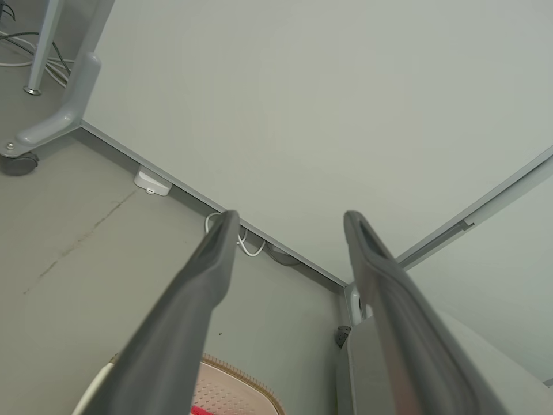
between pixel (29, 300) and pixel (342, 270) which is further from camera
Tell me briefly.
Pixel (342, 270) is deeper.
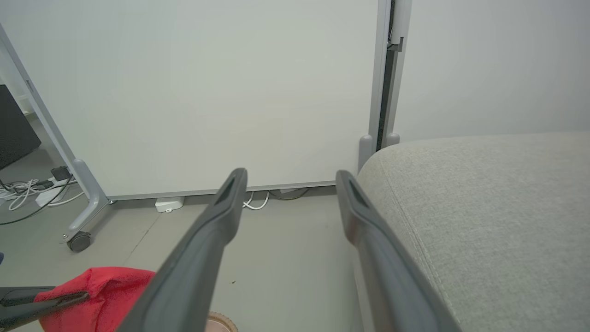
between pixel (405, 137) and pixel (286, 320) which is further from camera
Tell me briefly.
Pixel (405, 137) is deeper.
